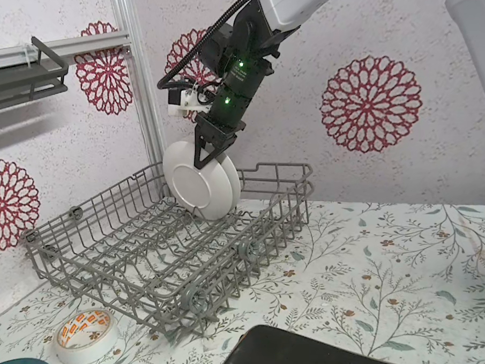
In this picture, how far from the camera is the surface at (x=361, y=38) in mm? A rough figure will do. 747
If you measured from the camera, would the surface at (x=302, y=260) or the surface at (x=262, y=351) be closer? surface at (x=262, y=351)
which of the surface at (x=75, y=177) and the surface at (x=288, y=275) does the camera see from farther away surface at (x=75, y=177)
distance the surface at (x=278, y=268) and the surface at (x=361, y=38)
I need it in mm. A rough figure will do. 426
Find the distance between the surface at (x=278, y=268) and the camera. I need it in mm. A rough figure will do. 610
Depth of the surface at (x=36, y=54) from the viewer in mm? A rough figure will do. 666
